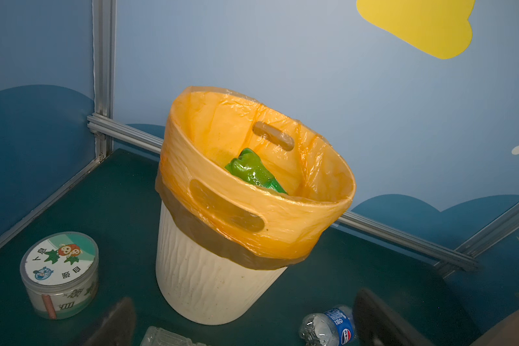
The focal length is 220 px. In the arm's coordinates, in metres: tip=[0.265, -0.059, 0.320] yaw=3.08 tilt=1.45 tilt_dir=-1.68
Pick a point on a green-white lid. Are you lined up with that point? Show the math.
Green-white lid: pixel (59, 274)
Where the gripper would land, going straight down: below the image
Gap right in the image: about -0.153 m
Gap up in the image: about 0.108 m
Image right, in the arm's axes = (cos(yaw), sin(yaw)) = (cos(3.08), sin(3.08)) = (-0.998, 0.062)
Image up, in the arm's axes = (-sin(yaw), cos(yaw)) = (-0.062, -0.998)
Move = gap right * image right + gap up * image up = -0.153 * (-0.998, 0.062) + 0.108 * (-0.062, -0.998) = (0.146, -0.117) m
Goal = tip + move = (0.265, -0.059) + (0.146, -0.117) = (0.411, -0.176) m
Length of the move = sqrt(0.146^2 + (-0.117)^2) = 0.187 m
Lined up (within 0.02 m)? 0.187 >= 0.02, so no
